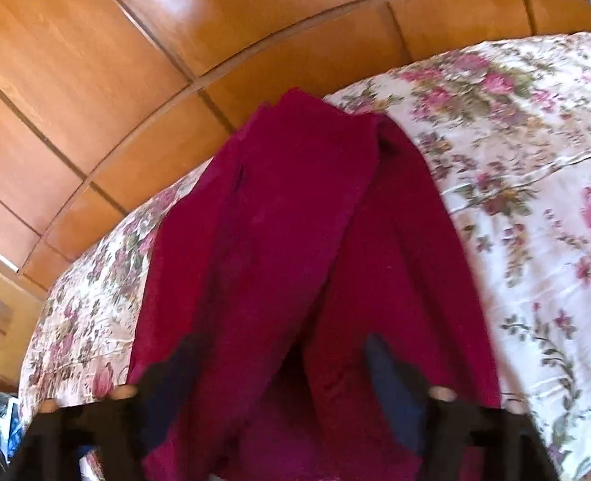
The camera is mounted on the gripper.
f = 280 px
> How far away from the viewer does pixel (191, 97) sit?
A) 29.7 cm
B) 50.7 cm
B
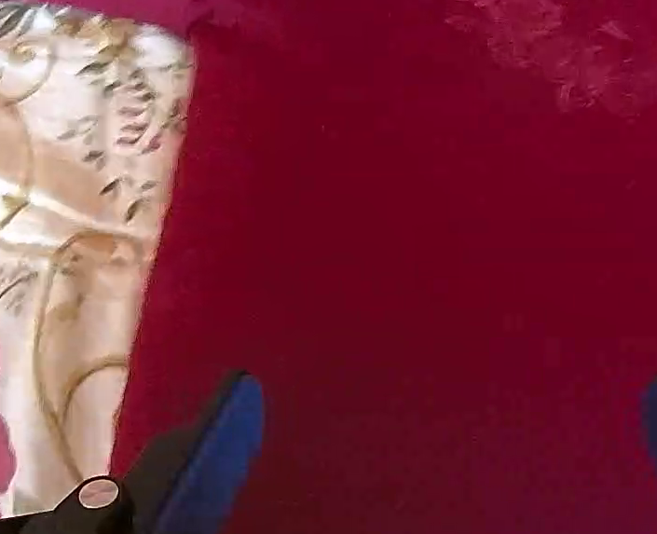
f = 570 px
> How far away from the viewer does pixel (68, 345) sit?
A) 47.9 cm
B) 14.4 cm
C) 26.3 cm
B
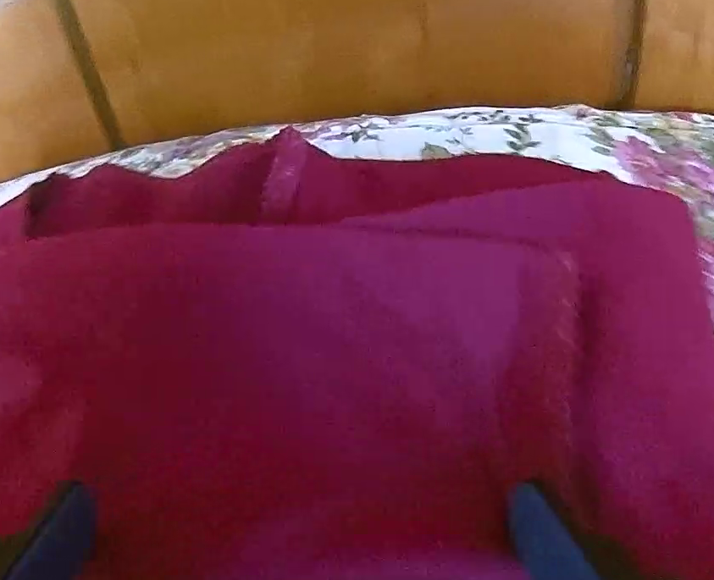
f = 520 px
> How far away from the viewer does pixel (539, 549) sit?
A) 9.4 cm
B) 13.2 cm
A
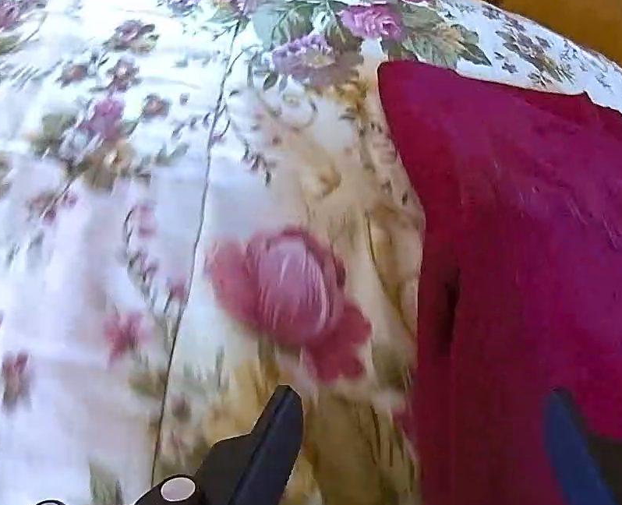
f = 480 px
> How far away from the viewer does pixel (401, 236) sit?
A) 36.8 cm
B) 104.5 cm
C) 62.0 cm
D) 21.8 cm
D
